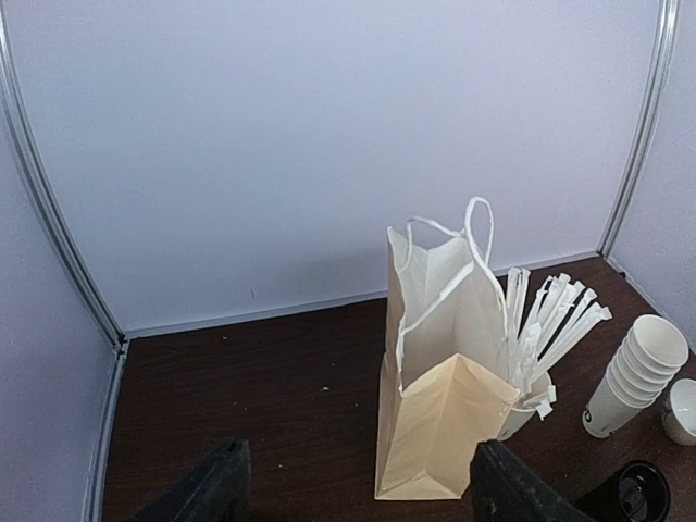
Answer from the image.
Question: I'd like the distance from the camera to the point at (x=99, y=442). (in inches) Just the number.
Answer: 17.7

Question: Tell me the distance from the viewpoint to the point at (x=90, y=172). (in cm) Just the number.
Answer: 45.2

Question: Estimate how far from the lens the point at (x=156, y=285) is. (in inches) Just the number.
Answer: 23.6

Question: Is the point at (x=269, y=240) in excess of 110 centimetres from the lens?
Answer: No.

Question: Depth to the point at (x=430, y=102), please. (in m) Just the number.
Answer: 0.530

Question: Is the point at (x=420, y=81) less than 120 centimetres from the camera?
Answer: Yes.

